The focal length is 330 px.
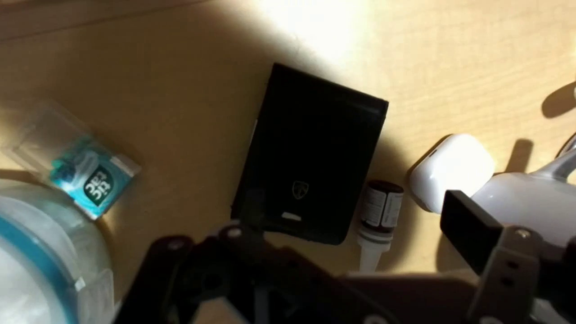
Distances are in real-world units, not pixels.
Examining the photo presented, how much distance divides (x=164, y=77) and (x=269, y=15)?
0.083 meters

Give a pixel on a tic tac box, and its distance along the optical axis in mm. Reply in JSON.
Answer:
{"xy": [96, 180], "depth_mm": 210}

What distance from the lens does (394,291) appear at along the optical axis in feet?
0.296

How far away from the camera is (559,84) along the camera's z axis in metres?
0.264

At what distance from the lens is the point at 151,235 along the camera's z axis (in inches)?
9.59

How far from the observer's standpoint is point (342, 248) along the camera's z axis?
10.39 inches

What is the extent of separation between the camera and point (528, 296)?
8.0 centimetres

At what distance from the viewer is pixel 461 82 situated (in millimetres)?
253

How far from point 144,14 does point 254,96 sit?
0.088m

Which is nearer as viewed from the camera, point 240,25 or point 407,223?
point 240,25

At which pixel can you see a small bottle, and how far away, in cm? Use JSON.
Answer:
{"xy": [382, 209], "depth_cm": 23.9}

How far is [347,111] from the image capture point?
22.0 cm

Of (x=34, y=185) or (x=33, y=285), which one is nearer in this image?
(x=33, y=285)

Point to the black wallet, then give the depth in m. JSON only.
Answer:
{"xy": [310, 153], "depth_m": 0.222}

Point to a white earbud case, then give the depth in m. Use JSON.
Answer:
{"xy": [452, 171], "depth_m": 0.252}

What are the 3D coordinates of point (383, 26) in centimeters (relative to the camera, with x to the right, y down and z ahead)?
(6.6, -9.9, 23.7)

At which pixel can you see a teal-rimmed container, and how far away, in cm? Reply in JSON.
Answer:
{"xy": [41, 243], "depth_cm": 15.9}

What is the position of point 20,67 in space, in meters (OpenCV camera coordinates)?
(-0.176, -0.062, 0.215)

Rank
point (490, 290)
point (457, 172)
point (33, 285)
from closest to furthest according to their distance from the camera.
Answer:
1. point (490, 290)
2. point (33, 285)
3. point (457, 172)

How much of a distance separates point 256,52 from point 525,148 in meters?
0.229

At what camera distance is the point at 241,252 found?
10.4 cm

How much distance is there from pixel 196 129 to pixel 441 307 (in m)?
0.193
